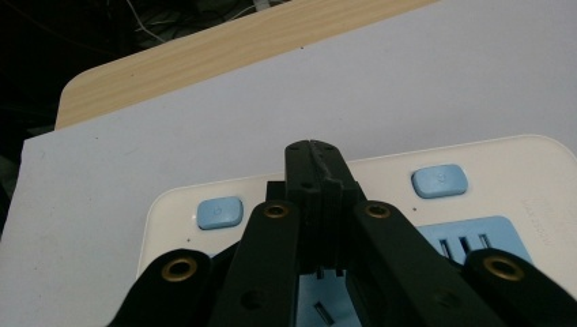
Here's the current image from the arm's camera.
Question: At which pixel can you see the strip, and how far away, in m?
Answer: column 517, row 184, 0.10 m

